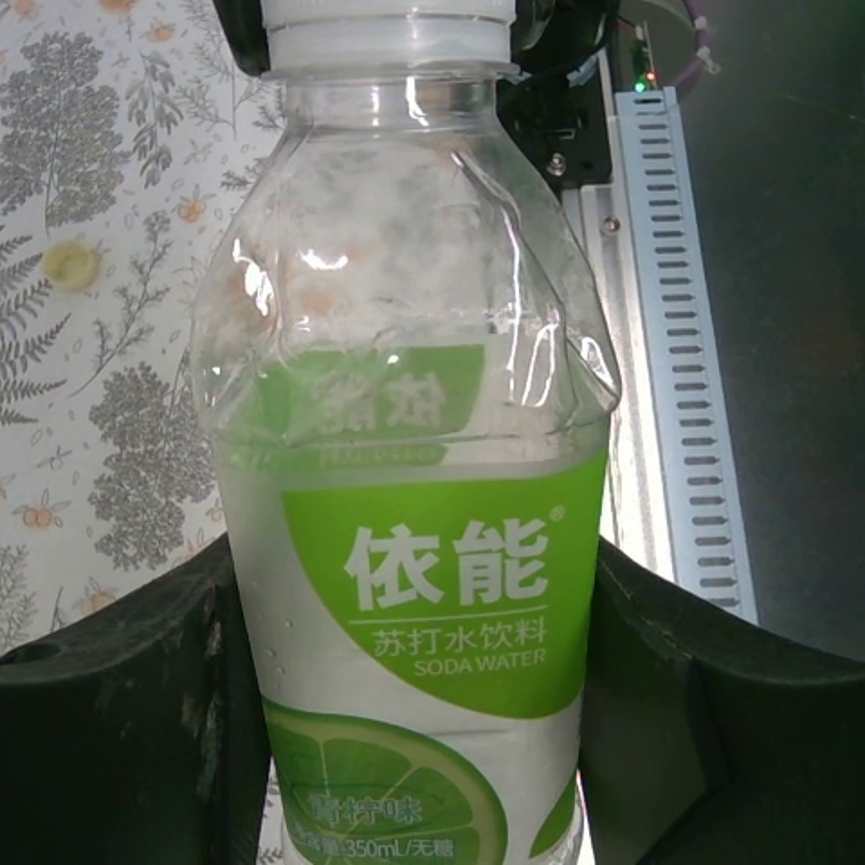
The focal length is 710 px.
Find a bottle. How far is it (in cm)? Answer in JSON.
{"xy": [404, 355], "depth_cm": 8.2}
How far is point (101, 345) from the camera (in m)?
0.423
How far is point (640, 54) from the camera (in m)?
0.475
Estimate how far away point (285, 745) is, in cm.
10.6
